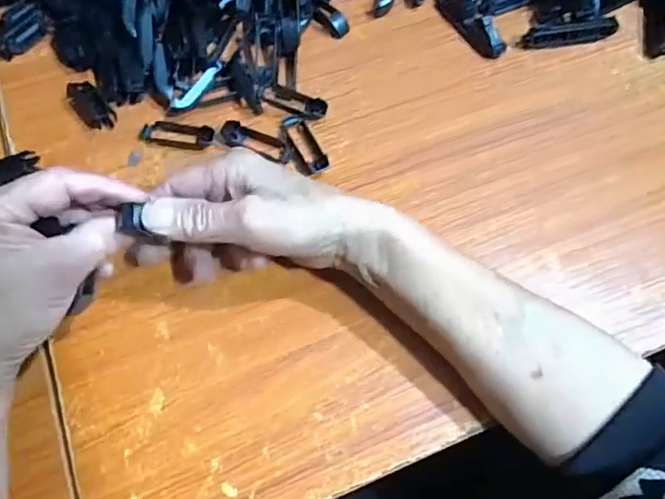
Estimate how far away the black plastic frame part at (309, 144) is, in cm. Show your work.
Edges: (287, 117), (319, 173)
True size ≈ 4.9 cm
Size in the image = √((319 − 287)² + (173 − 117)²) = 64 px
Focal length ≈ 520 px
Depth = focal length × true size ÷ size in the image = 520 × 4.9 ÷ 64 = 39.8 cm
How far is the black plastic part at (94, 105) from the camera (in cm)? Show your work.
Edges: (73, 82), (107, 128)
True size ≈ 4.5 cm
Size in the image = √((107 − 73)² + (128 − 82)²) = 57 px
Depth = focal length × true size ÷ size in the image = 520 × 4.5 ÷ 57 = 41.1 cm
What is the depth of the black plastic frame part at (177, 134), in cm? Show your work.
Edges: (140, 131), (214, 140)
True size ≈ 5.7 cm
Size in the image = √((214 − 140)² + (140 − 131)²) = 75 px
Depth = focal length × true size ÷ size in the image = 520 × 5.7 ÷ 75 = 39.5 cm
